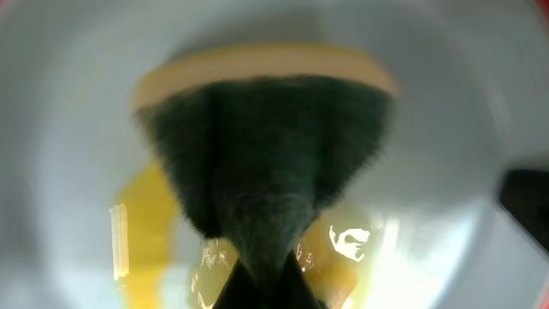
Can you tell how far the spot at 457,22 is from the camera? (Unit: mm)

99 mm

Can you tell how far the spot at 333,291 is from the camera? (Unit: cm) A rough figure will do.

11 cm

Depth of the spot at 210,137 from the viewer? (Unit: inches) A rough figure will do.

4 in

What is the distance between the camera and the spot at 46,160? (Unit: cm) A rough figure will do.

8 cm

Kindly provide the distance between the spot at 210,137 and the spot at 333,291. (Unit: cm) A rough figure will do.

7 cm

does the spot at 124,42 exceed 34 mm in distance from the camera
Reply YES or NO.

YES

